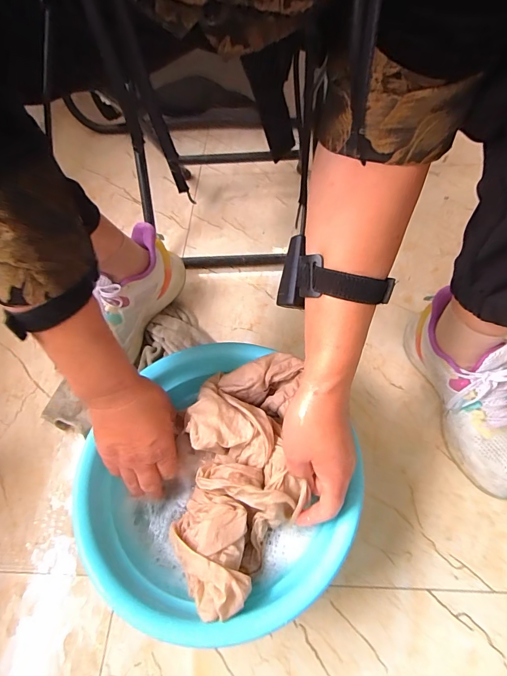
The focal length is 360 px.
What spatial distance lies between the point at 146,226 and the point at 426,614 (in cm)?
63.2

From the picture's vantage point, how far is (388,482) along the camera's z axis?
0.46 meters

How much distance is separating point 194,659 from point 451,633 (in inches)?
11.25

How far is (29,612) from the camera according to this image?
16.76 inches

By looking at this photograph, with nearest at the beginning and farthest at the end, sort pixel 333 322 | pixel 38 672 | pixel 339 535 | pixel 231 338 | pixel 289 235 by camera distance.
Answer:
1. pixel 333 322
2. pixel 339 535
3. pixel 38 672
4. pixel 231 338
5. pixel 289 235

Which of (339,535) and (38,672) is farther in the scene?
(38,672)

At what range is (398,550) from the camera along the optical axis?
42.0cm

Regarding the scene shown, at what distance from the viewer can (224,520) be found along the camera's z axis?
1.164 feet

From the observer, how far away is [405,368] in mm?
545

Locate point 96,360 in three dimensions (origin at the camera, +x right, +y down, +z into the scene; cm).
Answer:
(-13.7, 2.0, 31.8)

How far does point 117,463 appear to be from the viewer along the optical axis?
0.38 metres

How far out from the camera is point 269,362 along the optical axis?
42.2 centimetres

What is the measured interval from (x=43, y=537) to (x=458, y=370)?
1.889 feet

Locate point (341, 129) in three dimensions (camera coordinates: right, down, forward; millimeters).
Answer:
(63, -148, 260)

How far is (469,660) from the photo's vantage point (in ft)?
1.20

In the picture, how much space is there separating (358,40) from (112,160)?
0.94 metres

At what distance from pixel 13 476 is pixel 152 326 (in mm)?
292

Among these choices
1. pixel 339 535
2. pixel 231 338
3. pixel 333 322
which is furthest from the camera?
pixel 231 338

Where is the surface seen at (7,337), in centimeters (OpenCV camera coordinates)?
(-43.0, 0.1, 63.9)

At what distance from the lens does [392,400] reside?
1.701ft

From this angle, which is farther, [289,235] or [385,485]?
[289,235]

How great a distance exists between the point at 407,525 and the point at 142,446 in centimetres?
33.6

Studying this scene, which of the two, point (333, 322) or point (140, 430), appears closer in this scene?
point (333, 322)
